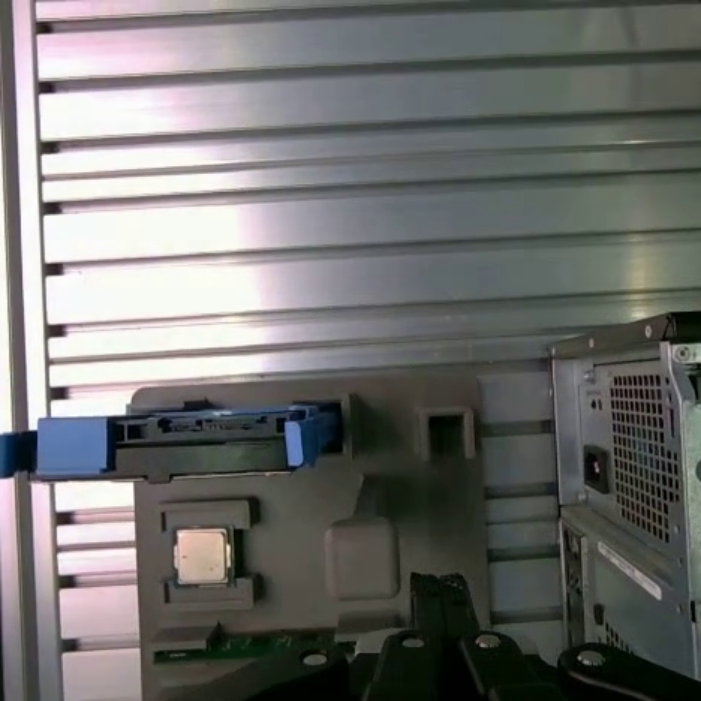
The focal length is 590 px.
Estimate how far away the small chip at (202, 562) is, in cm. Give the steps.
True size ≈ 3.4 cm
Opposite edges: (202, 527), (202, 584)
Size in the image = 584 - 527 = 57 px
Distance from the camera = focal length * true size / size in the image = 590 * 3.4 / 57 = 35.2 cm
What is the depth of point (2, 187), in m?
0.38
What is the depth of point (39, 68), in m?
0.38
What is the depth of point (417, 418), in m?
0.37
